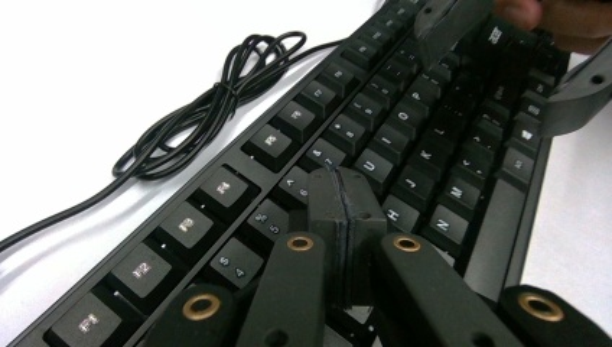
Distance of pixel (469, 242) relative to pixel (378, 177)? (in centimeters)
4.6 cm.

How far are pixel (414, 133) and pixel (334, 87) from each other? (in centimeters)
4.6 cm.

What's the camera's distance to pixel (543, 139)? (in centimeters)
17.1 cm.

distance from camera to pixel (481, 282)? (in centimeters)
11.7 cm.

